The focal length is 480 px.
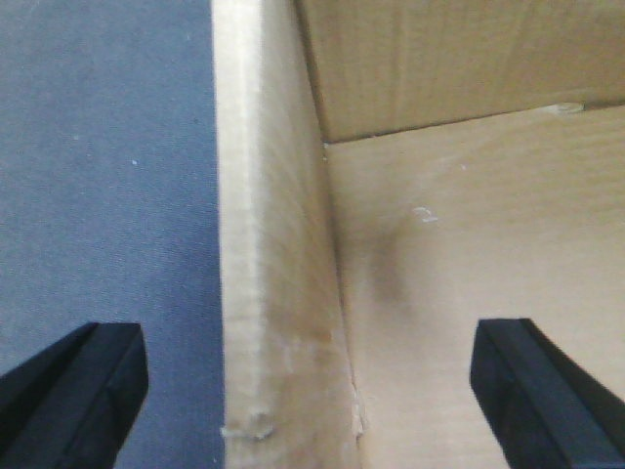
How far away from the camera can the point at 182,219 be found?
36.1 centimetres

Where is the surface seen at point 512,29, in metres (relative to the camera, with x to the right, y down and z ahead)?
(0.093, -0.082, 0.217)

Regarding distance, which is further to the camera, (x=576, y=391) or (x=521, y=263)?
(x=521, y=263)

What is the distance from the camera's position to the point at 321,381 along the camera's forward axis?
13.1 cm

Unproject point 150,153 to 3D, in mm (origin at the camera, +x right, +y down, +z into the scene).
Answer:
(-120, -47, 385)

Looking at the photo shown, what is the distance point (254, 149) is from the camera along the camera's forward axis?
0.278 feet

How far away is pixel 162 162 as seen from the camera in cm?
38.1

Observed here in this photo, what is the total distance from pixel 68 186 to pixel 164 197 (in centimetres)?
8.2

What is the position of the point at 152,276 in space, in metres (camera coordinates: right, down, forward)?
(-0.108, 0.045, 0.349)

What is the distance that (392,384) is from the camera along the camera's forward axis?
0.252m

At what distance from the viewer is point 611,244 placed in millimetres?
268

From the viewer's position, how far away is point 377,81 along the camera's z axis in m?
0.245

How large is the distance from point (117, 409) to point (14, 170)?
376mm

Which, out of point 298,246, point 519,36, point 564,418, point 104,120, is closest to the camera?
point 564,418

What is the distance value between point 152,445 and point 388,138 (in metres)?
0.247

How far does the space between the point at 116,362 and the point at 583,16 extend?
22.6 centimetres

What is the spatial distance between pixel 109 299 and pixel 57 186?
109 millimetres

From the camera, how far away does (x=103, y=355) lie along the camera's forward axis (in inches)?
3.73

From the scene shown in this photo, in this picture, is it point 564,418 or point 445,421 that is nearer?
point 564,418

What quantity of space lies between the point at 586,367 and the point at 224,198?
0.239 meters

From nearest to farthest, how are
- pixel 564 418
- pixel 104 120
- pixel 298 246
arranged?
1. pixel 564 418
2. pixel 298 246
3. pixel 104 120

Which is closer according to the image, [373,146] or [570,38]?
[570,38]

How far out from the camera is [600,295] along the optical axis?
10.19 inches
